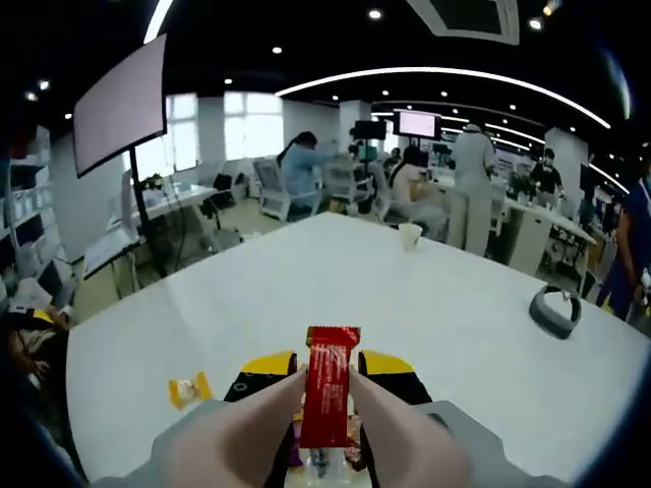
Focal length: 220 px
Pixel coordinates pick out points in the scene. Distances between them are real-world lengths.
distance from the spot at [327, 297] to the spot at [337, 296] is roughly 0.023 m
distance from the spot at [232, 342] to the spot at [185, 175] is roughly 4.662 m
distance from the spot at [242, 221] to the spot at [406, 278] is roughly 3.211 m
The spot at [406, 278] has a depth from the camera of 0.533 m.
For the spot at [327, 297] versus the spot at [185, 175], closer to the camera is the spot at [327, 297].
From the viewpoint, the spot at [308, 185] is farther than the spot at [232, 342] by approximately 1.473 m.
